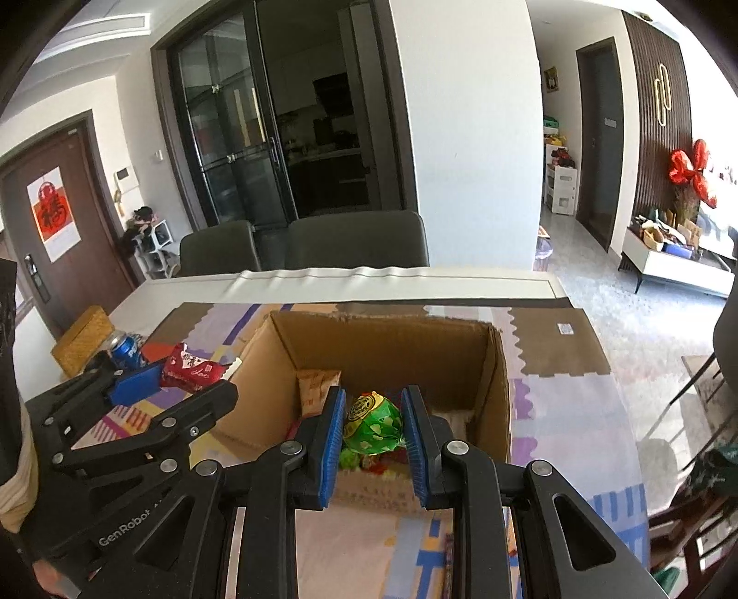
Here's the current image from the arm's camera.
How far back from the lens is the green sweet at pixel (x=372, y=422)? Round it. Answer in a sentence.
The image puts the green sweet at pixel (x=372, y=422) at a depth of 0.1 meters.
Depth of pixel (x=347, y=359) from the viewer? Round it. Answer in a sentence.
The camera's distance to pixel (x=347, y=359) comes out to 0.3 meters.
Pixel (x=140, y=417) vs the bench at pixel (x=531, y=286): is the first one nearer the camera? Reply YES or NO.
YES
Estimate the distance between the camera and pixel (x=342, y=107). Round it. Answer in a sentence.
The image puts pixel (x=342, y=107) at a depth of 2.7 meters.
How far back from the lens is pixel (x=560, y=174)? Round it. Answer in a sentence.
The camera's distance to pixel (x=560, y=174) comes out to 2.4 meters.
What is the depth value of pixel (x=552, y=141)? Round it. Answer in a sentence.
The distance from the camera to pixel (x=552, y=141) is 2.5 meters.
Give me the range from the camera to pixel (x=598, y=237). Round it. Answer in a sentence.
The z-distance from the camera to pixel (x=598, y=237) is 2.1 meters.
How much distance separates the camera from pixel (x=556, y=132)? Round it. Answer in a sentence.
Seen from the camera, pixel (x=556, y=132) lies at a depth of 2.5 meters.
